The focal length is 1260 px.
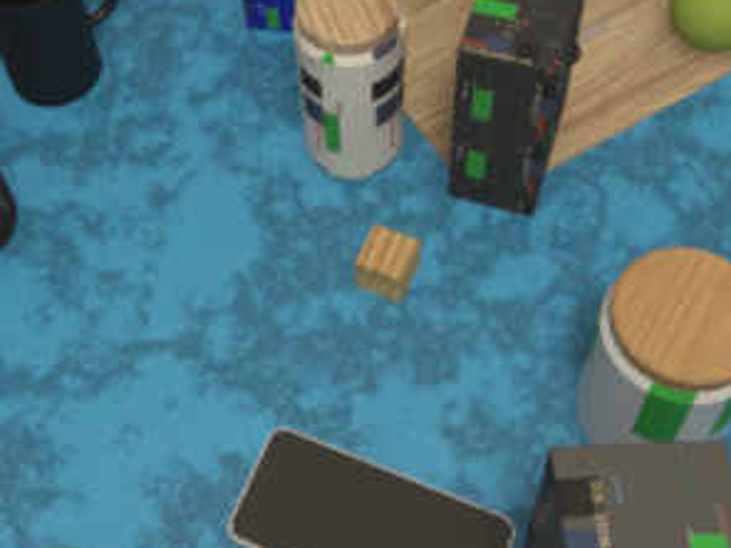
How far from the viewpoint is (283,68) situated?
3.025ft

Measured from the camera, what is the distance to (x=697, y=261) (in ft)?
2.256

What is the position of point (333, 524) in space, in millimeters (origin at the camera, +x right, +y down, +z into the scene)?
(-20, 145, 751)

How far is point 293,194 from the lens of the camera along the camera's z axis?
869 mm

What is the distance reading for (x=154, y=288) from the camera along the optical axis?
0.836m

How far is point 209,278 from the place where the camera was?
2.752ft

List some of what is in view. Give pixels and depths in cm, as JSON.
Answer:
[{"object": "block", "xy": [387, 264], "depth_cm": 80.6}]

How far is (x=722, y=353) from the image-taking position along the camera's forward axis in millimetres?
662

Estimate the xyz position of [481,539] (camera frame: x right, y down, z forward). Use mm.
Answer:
(65, 150, 747)

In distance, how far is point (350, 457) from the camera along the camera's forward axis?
2.528 feet

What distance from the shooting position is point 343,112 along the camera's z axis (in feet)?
2.626
